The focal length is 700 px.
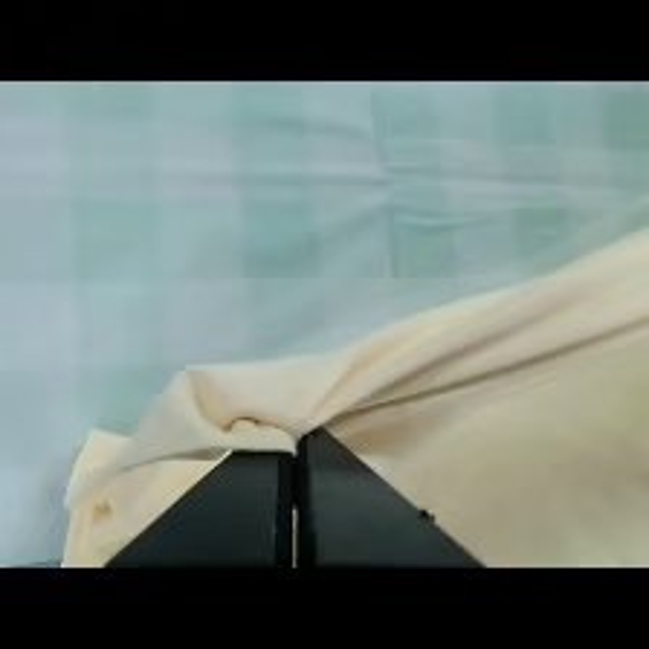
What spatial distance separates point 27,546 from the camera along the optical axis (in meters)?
0.271

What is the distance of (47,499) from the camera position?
0.275 metres

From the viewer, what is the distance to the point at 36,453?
277mm

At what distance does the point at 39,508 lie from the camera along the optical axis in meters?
0.274
